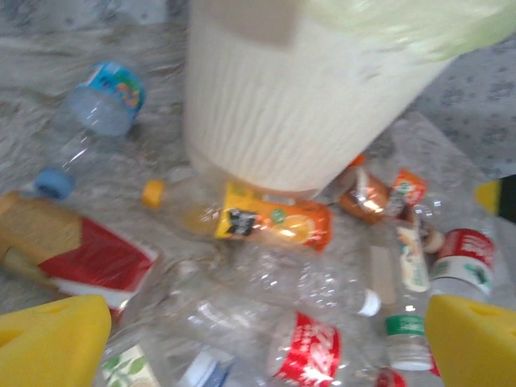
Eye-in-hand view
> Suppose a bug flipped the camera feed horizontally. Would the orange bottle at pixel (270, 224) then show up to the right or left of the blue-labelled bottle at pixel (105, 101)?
left
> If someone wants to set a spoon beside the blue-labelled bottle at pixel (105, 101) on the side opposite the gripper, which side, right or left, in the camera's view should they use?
left
